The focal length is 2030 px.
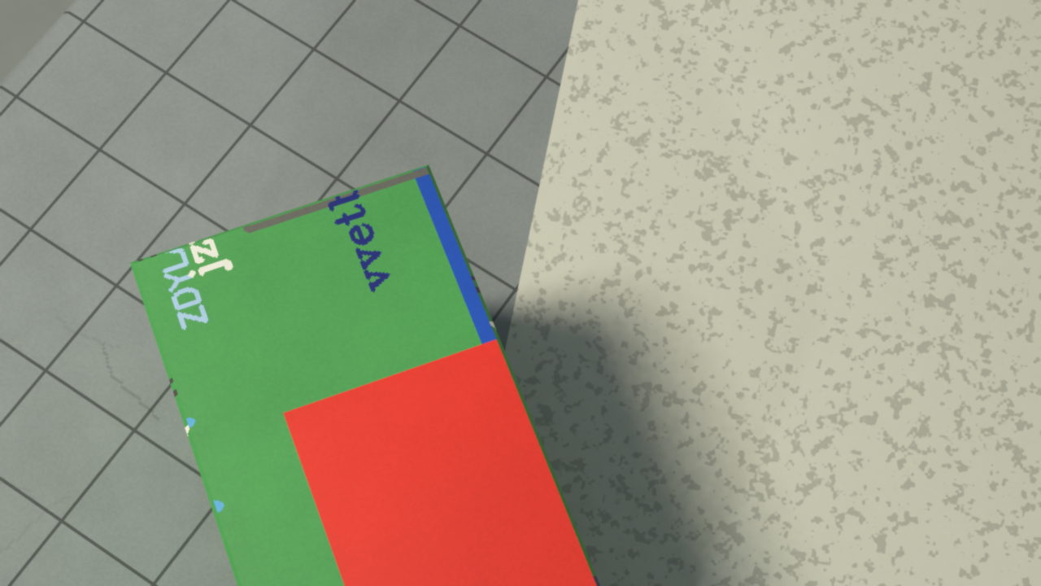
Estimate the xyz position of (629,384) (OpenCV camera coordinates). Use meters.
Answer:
(0.027, 0.022, 0.498)

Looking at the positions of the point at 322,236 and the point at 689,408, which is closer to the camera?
the point at 322,236

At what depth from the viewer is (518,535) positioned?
0.402 metres

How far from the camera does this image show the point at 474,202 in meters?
0.518

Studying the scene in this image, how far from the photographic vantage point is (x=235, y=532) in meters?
0.402

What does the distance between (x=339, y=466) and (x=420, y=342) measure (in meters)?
0.031

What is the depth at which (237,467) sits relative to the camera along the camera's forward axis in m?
0.407

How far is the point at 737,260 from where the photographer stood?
51.2cm

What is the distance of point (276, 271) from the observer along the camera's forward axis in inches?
16.73

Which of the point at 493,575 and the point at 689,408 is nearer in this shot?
the point at 493,575

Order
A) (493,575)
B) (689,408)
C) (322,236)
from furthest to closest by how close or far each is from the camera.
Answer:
(689,408), (322,236), (493,575)

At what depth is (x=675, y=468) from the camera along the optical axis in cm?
48.9

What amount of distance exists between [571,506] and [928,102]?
14.5 cm

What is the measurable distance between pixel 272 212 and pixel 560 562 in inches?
6.09

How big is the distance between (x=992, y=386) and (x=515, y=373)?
117 millimetres

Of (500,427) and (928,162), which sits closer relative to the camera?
(500,427)

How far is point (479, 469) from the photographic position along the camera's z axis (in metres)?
0.408

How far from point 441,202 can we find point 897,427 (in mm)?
135

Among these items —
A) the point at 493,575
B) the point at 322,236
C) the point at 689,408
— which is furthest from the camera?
the point at 689,408

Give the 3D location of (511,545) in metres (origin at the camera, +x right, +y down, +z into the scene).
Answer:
(-0.002, 0.050, 0.401)

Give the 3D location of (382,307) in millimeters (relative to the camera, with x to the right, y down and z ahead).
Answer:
(-29, 3, 422)

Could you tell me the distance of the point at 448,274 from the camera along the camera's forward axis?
425 mm

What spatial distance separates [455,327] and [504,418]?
2.2 centimetres
